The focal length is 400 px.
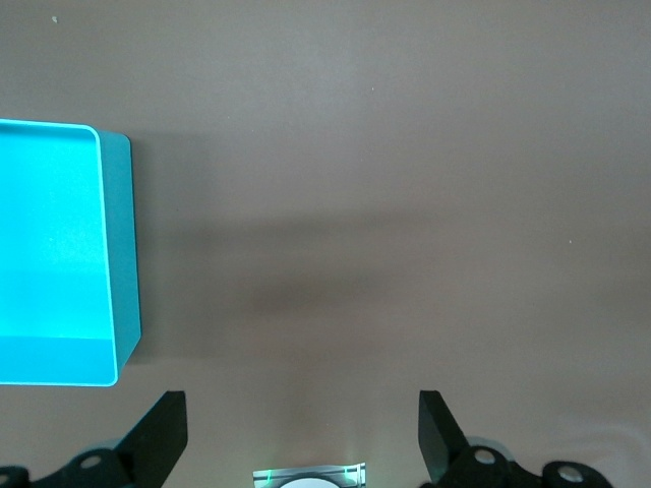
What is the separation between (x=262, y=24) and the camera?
1.558ft

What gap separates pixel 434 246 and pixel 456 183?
9.5 centimetres

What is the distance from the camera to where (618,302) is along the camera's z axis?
628 millimetres

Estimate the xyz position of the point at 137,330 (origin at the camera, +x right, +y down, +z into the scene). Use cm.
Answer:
(-27.6, 11.9, 56.7)

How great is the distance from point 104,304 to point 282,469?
1.339ft

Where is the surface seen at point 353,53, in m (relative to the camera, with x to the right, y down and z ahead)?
(0.031, -0.245, 0.492)

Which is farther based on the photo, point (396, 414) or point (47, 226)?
point (396, 414)

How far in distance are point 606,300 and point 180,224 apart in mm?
665

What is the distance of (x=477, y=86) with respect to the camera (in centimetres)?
51.4

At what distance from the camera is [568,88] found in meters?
0.522

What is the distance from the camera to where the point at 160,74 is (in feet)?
1.587

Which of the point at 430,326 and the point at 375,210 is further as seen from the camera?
the point at 430,326

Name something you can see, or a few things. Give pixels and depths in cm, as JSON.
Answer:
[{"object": "bin", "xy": [120, 245], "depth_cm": 48.2}]

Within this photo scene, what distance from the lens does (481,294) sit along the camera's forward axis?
0.606m

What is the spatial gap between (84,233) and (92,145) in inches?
4.71

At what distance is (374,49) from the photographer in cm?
49.2

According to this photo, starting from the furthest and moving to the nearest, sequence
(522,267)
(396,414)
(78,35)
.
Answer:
(396,414) → (522,267) → (78,35)

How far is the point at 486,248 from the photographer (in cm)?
58.4
